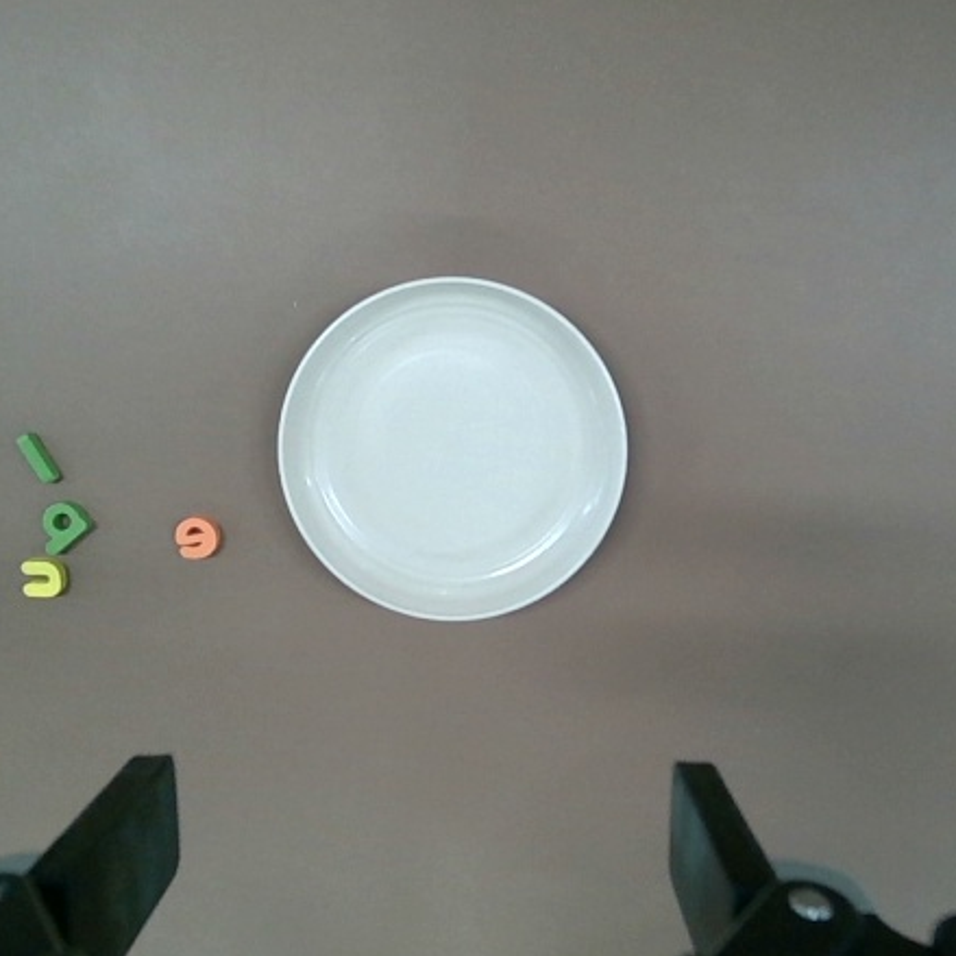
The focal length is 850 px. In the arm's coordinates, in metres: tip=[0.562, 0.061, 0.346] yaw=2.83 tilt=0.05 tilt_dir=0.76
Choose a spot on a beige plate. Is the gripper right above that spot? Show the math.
Beige plate: pixel (454, 449)
Where the gripper would land: (477, 480)
Gap right in the image ≈ -0.013 m
Gap up in the image ≈ 0.019 m
Image right, in the arm's axes = (cos(yaw), sin(yaw)) = (cos(2.83), sin(2.83)) = (-0.952, 0.307)
Image up, in the arm's axes = (-sin(yaw), cos(yaw)) = (-0.307, -0.952)
Move = gap right × image right + gap up × image up = -0.013 × (-0.952, 0.307) + 0.019 × (-0.307, -0.952) = (0.007, -0.022) m
New position = tip + move = (0.562, 0.061) + (0.007, -0.022) = (0.569, 0.039) m
Length of the move = √(0.007² + (-0.022)²) = 0.023 m
Lined up (within 0.02 m)? 0.023 ≥ 0.02, so no
